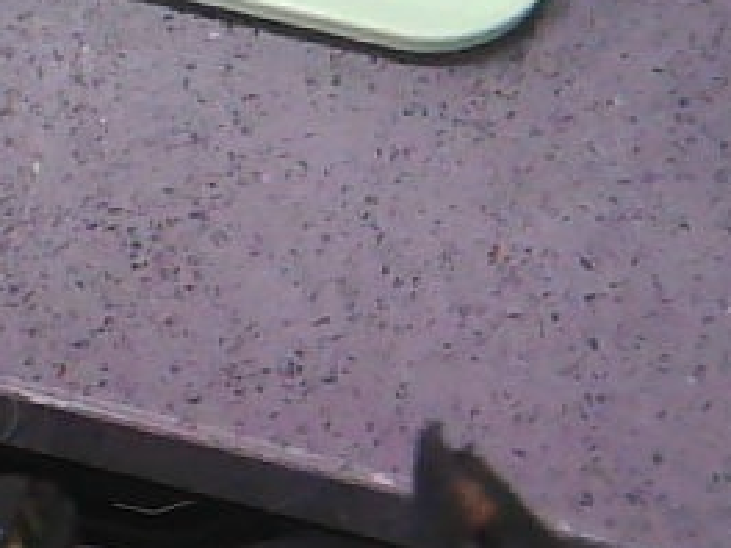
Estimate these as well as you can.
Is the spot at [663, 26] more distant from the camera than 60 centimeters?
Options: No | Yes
No
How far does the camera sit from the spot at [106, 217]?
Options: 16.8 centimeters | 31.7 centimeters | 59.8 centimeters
31.7 centimeters
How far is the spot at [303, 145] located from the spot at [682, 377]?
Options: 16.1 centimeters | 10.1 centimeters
10.1 centimeters
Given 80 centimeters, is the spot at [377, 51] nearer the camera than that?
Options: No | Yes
Yes
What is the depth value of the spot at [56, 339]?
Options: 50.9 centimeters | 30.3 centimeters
30.3 centimeters
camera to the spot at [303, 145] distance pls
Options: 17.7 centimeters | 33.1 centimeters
33.1 centimeters
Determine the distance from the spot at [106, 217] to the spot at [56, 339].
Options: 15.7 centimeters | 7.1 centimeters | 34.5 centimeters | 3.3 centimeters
3.3 centimeters
